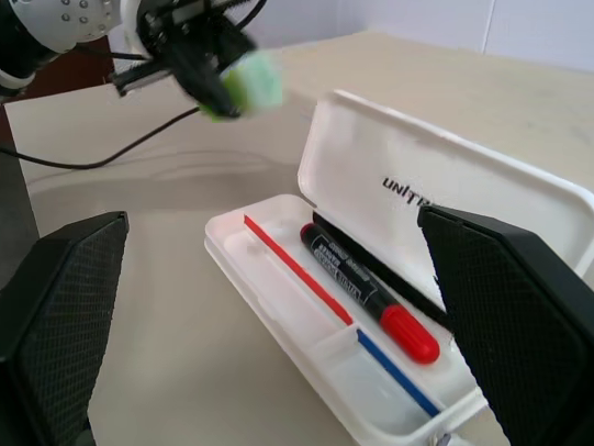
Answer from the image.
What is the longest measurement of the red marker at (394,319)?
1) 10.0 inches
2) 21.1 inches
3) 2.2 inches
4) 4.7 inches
4

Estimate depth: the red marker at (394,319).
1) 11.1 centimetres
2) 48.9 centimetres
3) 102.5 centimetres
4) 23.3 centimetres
4

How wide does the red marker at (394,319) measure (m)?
0.016 metres

